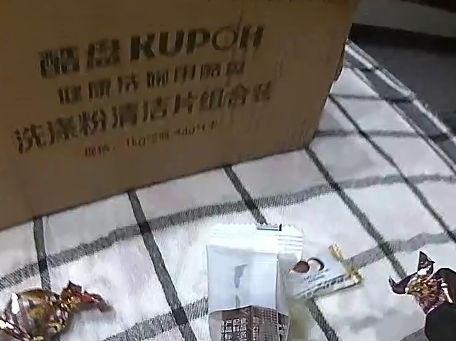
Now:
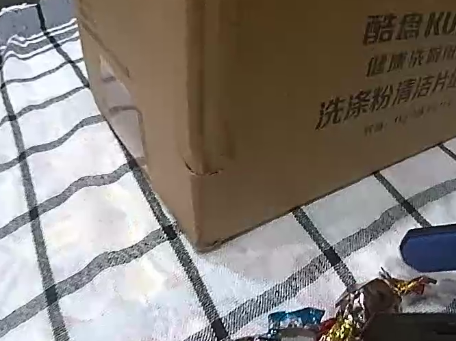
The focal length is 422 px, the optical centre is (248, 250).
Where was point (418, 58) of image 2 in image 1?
[130, 83]
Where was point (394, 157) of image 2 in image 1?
[152, 177]
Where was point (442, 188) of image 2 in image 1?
[197, 212]
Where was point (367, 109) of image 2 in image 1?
[77, 133]
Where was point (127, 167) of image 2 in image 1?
out of view
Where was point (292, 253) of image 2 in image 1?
[14, 257]
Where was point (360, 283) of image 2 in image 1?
[55, 291]
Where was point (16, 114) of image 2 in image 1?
out of view
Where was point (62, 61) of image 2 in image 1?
out of view
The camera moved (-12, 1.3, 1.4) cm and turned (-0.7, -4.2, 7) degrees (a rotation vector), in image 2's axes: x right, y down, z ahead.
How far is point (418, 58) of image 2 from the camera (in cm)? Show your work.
Same point in image 1: (130, 83)
Lens distortion: too large to triangulate
Estimated depth: about 15.7 cm
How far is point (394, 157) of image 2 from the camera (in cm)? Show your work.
Same point in image 1: (152, 177)
Lens distortion: too large to triangulate
Estimated depth: about 21.3 cm
